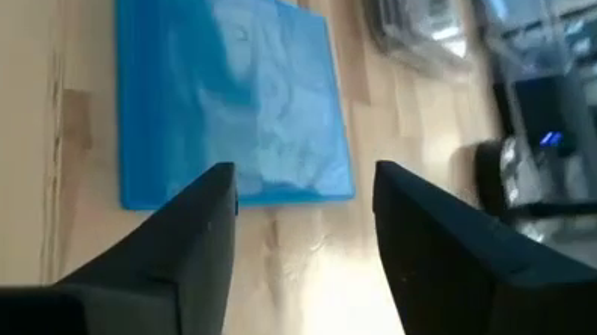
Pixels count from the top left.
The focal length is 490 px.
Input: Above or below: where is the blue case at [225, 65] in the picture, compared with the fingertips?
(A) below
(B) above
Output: B
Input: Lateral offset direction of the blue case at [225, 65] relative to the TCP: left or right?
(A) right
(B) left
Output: B
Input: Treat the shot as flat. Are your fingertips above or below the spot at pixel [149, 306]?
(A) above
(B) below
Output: A
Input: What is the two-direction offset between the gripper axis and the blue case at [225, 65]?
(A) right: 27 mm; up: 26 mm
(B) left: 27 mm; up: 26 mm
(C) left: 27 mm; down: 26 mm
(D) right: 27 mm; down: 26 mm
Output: C
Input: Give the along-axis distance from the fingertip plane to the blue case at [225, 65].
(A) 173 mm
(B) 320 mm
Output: A
